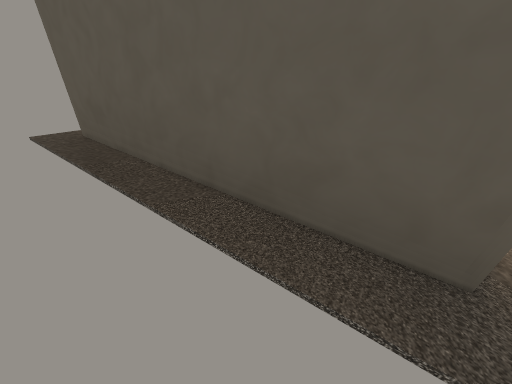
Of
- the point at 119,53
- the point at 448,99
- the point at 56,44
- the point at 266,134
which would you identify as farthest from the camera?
the point at 56,44

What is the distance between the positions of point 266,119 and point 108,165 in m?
2.132

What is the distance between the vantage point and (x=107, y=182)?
2143mm

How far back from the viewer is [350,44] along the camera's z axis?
105.3 cm

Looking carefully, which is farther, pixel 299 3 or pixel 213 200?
pixel 213 200

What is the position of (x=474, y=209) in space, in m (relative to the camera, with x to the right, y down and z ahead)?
(1.096, 0.088, 1.031)

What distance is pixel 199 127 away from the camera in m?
1.888

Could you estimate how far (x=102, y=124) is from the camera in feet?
9.699

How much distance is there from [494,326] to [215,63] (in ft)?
7.424

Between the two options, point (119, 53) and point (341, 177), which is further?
point (119, 53)

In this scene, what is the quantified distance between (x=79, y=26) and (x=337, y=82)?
9.877 ft

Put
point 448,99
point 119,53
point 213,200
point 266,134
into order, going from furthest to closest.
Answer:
point 119,53
point 213,200
point 266,134
point 448,99

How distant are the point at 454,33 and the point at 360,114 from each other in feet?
1.448

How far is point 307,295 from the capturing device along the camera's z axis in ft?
3.666

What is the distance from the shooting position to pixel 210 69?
1581 mm

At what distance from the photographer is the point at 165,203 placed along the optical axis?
183.2cm

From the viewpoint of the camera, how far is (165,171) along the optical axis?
242.3 cm

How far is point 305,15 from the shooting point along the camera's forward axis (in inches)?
43.79

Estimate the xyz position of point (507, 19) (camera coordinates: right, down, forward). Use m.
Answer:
(0.941, -0.645, 0.769)

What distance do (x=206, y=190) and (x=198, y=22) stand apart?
53.04 inches

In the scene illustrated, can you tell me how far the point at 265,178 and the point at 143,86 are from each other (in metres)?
1.626

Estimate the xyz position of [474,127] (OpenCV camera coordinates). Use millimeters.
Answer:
(981, -290, 923)

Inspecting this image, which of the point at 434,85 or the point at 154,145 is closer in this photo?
the point at 434,85
